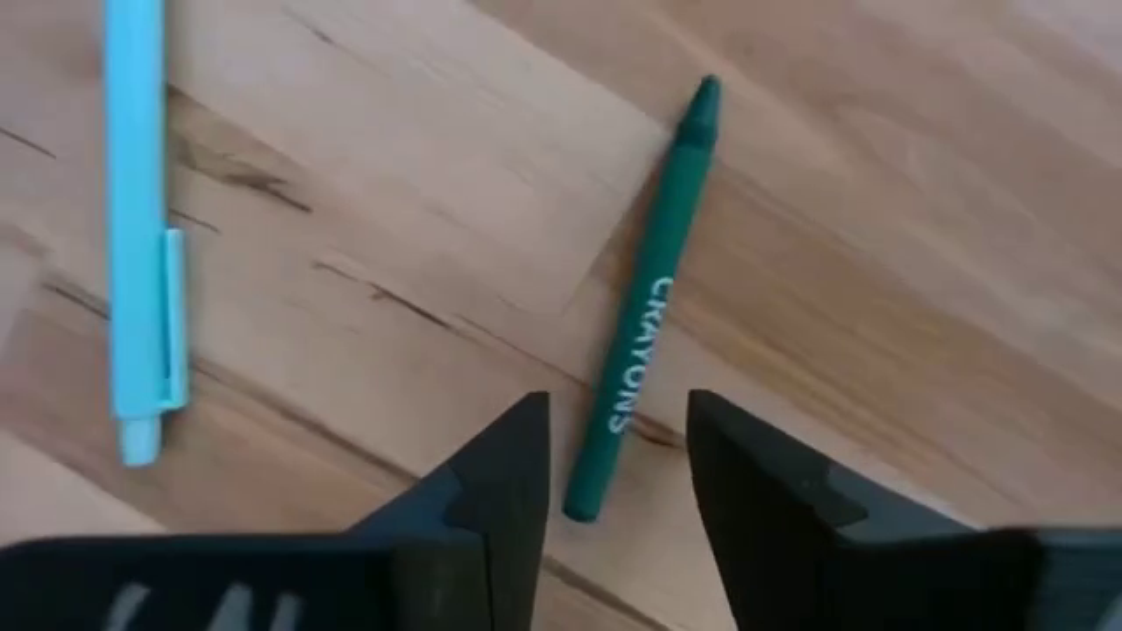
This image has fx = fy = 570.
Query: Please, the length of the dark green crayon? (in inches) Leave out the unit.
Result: 3.6
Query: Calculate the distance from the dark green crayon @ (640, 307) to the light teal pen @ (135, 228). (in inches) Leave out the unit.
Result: 4.1
